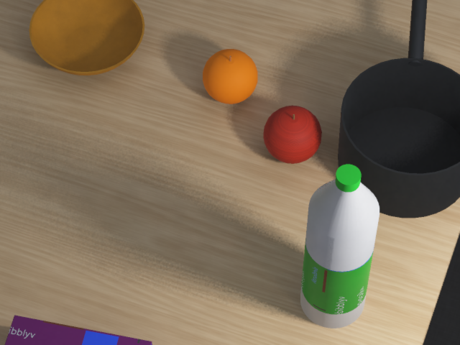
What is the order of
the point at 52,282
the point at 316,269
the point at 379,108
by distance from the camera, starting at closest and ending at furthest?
the point at 316,269 < the point at 52,282 < the point at 379,108

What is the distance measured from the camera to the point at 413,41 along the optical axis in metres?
2.156

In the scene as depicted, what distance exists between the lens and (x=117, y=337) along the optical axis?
1.984m

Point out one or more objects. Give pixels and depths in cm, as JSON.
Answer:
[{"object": "bottle", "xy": [338, 249], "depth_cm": 186.1}, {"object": "pot", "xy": [405, 129], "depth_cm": 221.1}]

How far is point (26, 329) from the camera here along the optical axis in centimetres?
198.9

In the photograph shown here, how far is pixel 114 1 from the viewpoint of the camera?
231.2 cm

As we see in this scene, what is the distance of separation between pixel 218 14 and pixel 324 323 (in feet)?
1.846

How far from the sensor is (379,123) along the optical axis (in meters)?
2.217

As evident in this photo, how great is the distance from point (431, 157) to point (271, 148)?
0.778 feet

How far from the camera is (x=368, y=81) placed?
215.4cm

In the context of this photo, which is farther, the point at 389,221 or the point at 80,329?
the point at 389,221

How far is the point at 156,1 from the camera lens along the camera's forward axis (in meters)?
2.348

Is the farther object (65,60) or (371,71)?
(65,60)

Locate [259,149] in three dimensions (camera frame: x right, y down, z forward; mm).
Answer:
(43, -34, 2195)

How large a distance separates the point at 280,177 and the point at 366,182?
138mm

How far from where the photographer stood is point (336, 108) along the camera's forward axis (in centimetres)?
223.6

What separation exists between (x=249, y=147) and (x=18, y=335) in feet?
1.472

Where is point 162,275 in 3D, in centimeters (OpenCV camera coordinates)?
(-9.3, 14.2, 207.8)
